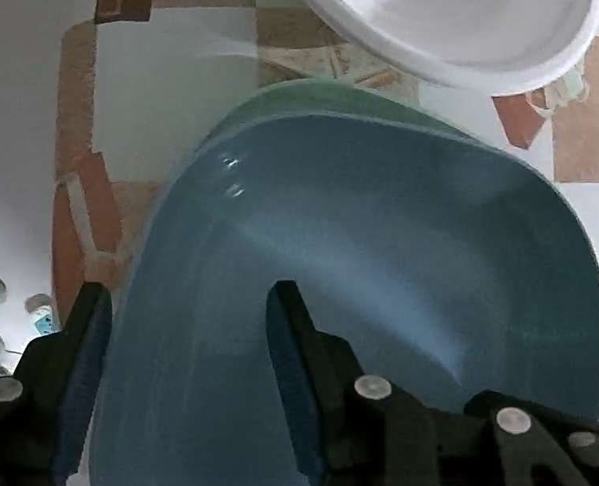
> Compute the depth of pixel (132, 66) in camera coordinates. [mm]
Approximately 170 millimeters.
> Report the depth value at pixel (472, 79). [mm]
Somewhere near 141 millimeters.
> Depth estimate for pixel (550, 34), please. [mm]
Close to 152 millimeters.
> closer one? pixel (465, 28) / pixel (48, 147)
Pixel (465, 28) is the nearer one.
> Let me know the depth of pixel (290, 59). [mm]
Pixel (290, 59) sits about 176 millimeters away.
> What's the range from the camera to pixel (589, 152), in mm?
Roughly 195 millimeters.
